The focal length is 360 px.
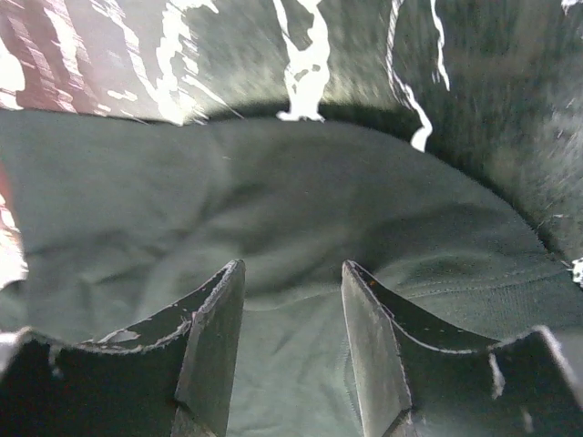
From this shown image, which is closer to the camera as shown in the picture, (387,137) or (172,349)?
(172,349)

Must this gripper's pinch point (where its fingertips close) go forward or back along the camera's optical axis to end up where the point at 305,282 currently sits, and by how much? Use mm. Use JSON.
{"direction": "forward", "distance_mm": 31}

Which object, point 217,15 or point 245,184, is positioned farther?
point 245,184

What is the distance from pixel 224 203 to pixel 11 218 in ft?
0.713

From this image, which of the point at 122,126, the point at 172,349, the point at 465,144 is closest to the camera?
the point at 172,349

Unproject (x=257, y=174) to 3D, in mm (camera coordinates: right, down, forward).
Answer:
(-17, -22, 163)

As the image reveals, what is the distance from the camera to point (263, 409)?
0.260 meters

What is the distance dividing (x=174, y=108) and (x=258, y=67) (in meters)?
0.051

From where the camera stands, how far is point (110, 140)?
196 millimetres

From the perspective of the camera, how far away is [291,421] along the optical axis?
25.3cm

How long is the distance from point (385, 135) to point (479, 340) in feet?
0.285

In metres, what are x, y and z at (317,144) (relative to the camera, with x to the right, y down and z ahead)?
(0.009, -0.032, 0.146)

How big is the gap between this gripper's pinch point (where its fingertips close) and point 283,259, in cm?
2.9

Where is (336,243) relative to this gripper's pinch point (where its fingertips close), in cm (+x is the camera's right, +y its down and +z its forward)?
(2.1, -1.0, 1.5)

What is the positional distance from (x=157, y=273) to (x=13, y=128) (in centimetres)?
13.2

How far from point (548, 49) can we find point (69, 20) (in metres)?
0.202

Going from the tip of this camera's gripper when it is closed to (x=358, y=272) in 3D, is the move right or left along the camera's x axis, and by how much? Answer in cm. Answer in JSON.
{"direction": "right", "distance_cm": 2.4}

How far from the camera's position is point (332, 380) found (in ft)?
0.702

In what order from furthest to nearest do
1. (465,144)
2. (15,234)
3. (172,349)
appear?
1. (15,234)
2. (465,144)
3. (172,349)

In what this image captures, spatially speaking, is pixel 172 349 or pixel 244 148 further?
pixel 244 148

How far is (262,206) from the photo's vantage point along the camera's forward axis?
170 millimetres

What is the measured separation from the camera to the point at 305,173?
0.154 metres

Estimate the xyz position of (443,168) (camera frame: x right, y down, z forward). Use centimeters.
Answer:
(5.5, -2.0, 13.1)

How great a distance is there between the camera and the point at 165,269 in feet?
0.717

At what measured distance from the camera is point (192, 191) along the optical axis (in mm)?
185

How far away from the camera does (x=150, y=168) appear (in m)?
0.192

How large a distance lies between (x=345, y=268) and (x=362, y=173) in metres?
0.039
